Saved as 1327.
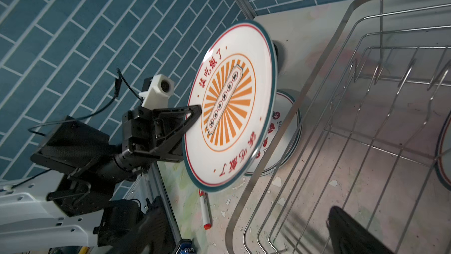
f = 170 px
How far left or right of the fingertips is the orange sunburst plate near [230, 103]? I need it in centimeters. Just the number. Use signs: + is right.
-1.1

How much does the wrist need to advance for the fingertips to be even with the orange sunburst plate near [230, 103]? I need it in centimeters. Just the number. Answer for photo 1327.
11.0

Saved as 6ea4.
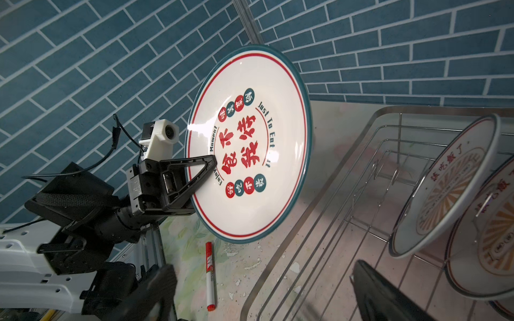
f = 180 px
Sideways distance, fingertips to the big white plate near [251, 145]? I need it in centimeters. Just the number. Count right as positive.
-0.9

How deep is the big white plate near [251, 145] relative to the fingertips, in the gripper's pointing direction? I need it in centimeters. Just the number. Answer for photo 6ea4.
12.6

